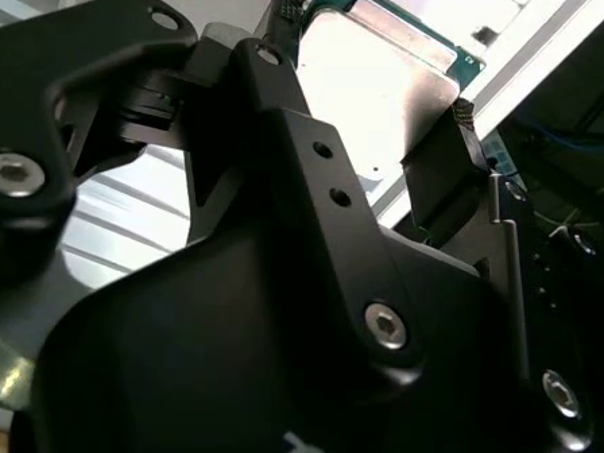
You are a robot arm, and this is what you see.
Input: Need depth of point (174, 138) from the camera. Measure in cm. Leave out the unit.
Output: 11.3
Input: Is point (566, 236) less than 6 centimetres from the camera?
Output: no
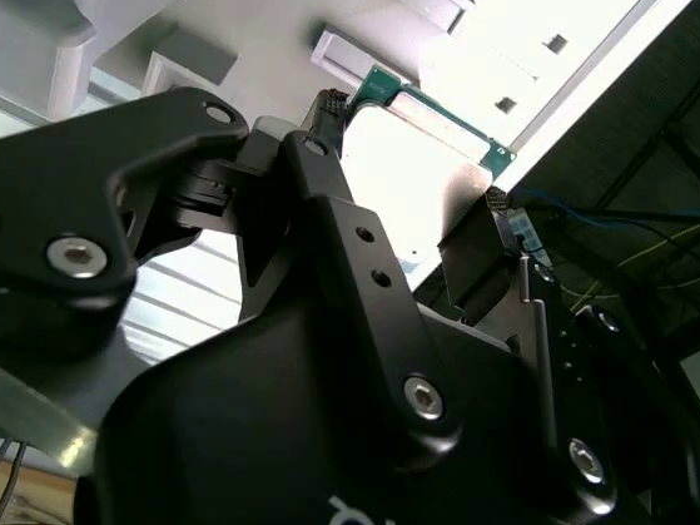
Input: Need depth of point (604, 276) from the camera. Measure in cm. Leave out the unit.
Output: 134.2
Input: Is point (685, 145) less than 300 centimetres from the camera?
Output: yes
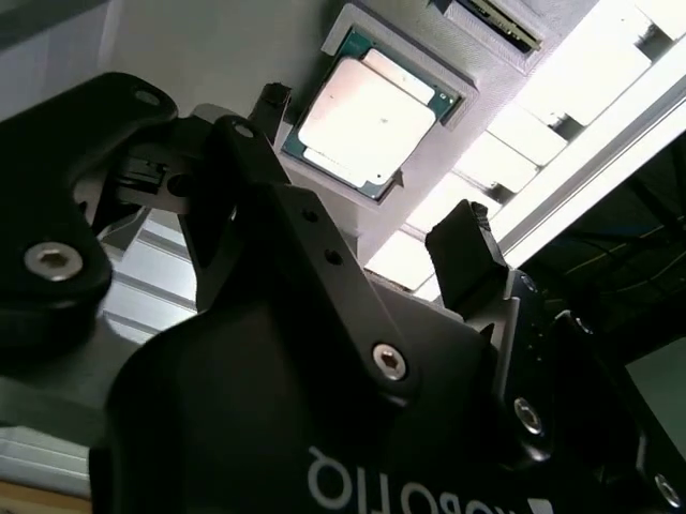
Input: Need depth of point (284, 409) from the camera. Measure in cm. Leave out the unit.
Output: 6.3
Input: Is point (486, 165) less than 30 centimetres from the camera?
Output: yes
